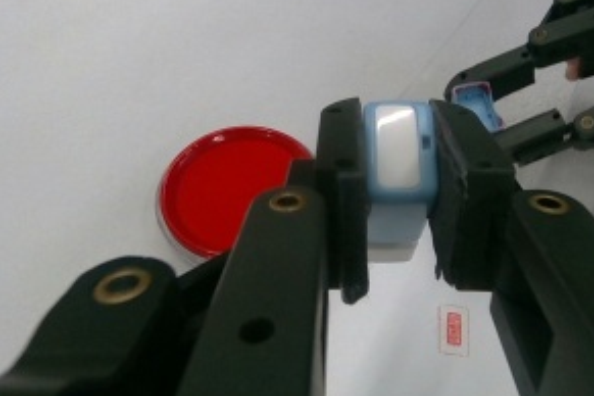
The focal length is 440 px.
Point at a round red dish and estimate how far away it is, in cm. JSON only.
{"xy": [231, 164], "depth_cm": 22.1}
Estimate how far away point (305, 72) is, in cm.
28.1
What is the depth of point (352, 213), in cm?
8.8
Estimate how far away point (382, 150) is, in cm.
10.5
